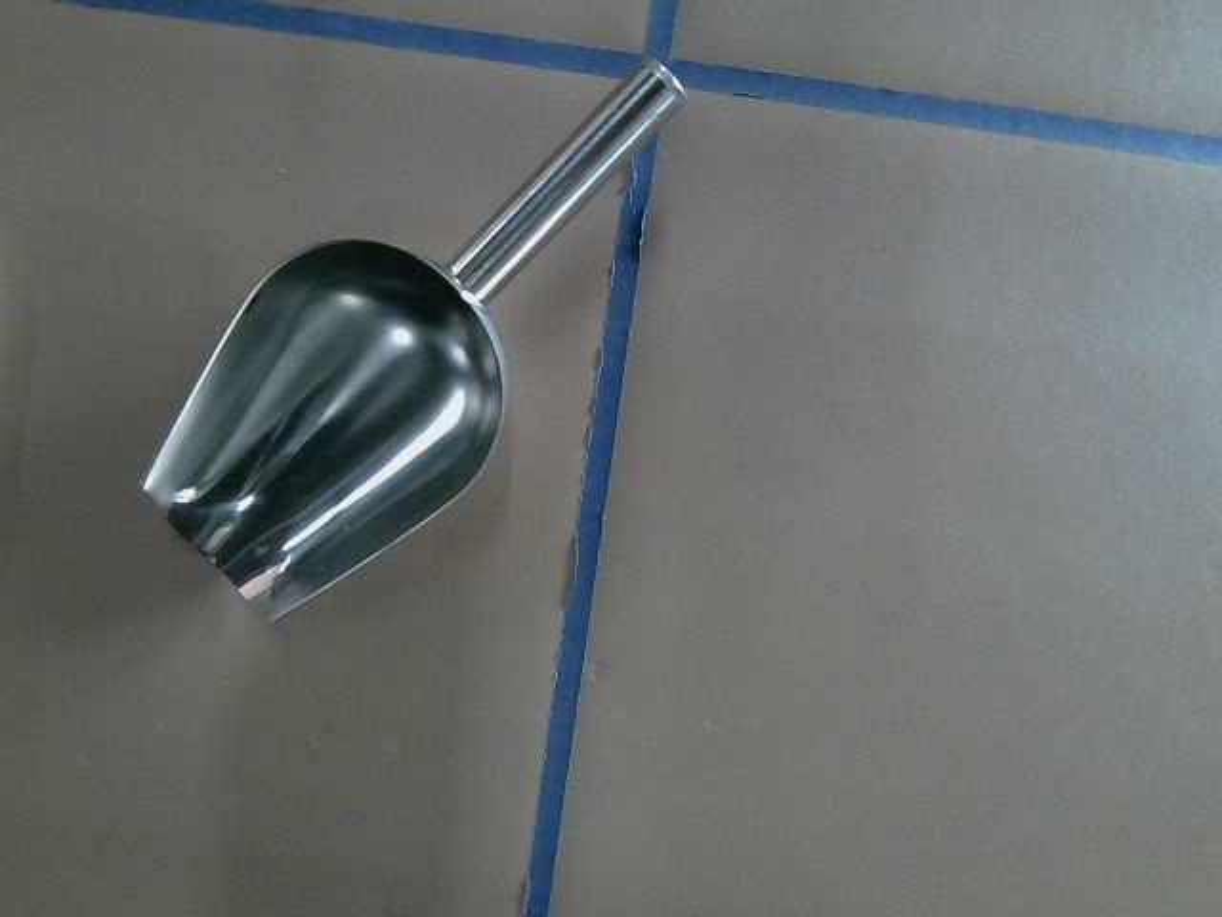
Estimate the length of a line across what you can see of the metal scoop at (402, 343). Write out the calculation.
Actual size ≈ 23.7 cm
Opposite edges: (197, 550), (672, 74)
Size in pixels = √((672 − 197)² + (550 − 74)²) = 672 px
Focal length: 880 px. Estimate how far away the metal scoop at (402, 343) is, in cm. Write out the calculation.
Depth = focal length × actual size ÷ size in pixels = 880 × 23.7 ÷ 672 = 31.0 cm
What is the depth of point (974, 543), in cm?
33.9
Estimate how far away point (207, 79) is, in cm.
33.2
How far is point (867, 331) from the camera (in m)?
0.336
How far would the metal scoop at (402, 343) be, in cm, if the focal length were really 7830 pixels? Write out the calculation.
Depth = focal length × actual size ÷ size in pixels = 7830 × 23.7 ÷ 672 = 276.1 cm
